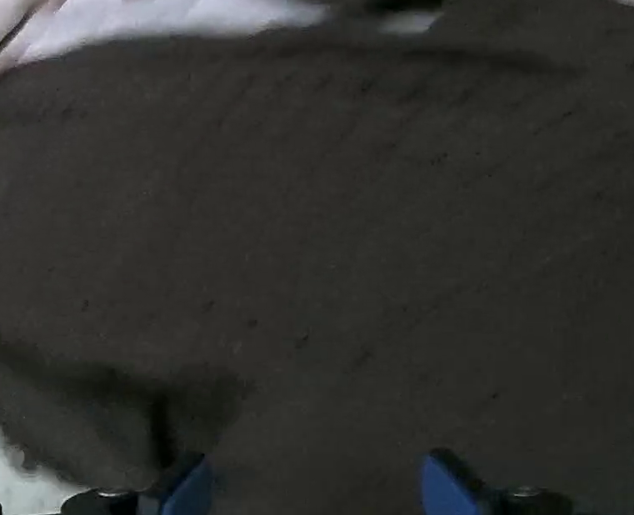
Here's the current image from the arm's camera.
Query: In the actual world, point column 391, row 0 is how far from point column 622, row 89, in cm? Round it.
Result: 17
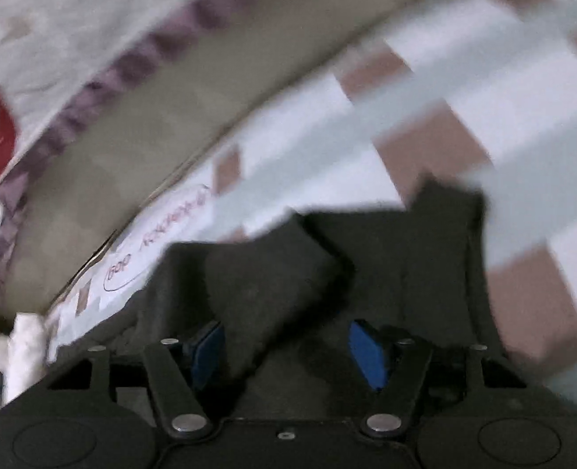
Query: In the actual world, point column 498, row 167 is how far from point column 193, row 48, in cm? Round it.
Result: 32
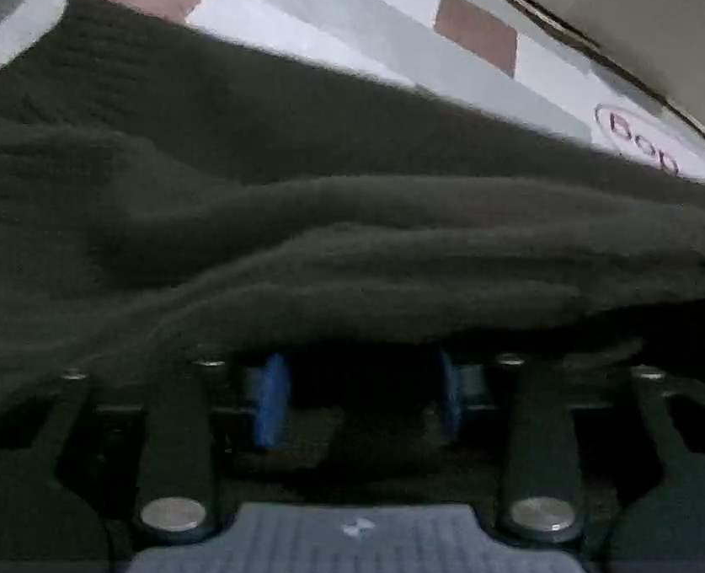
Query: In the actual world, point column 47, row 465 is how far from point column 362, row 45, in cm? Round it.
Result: 38
